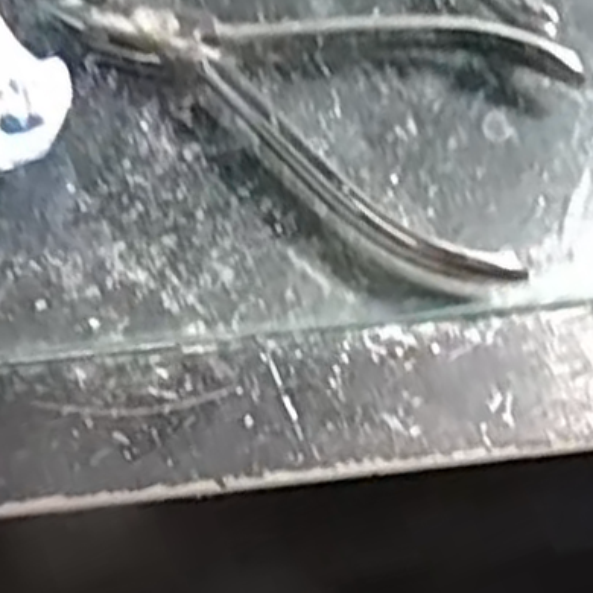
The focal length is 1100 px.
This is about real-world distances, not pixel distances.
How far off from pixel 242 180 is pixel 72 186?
39mm

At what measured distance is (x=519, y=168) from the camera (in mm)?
262

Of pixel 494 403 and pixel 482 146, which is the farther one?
pixel 482 146

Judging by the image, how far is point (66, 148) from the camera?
0.811 feet

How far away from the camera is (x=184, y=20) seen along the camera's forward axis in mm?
253

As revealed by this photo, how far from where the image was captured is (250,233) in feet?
0.81

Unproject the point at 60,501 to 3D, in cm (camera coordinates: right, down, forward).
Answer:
(-4.8, 4.1, 21.7)

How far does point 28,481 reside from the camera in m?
0.22

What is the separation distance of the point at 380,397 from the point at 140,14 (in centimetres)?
10.2

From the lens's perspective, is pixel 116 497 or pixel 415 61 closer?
pixel 116 497

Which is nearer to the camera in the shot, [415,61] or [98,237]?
[98,237]

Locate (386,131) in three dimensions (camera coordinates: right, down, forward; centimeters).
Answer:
(2.0, -3.8, 26.1)

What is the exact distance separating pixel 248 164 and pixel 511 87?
2.63 inches

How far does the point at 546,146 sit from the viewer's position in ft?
0.87

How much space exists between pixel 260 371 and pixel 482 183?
7.0 centimetres

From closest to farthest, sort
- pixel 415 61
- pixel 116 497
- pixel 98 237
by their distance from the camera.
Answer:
pixel 116 497
pixel 98 237
pixel 415 61

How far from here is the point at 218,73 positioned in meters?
0.25

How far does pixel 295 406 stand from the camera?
0.23 meters

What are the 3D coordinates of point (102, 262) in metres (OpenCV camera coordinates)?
(-0.043, -0.008, 0.239)

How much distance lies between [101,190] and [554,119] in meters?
0.11

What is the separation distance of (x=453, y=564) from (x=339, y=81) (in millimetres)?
197

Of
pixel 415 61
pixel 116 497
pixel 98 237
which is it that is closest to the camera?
pixel 116 497

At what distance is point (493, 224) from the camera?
0.837 ft
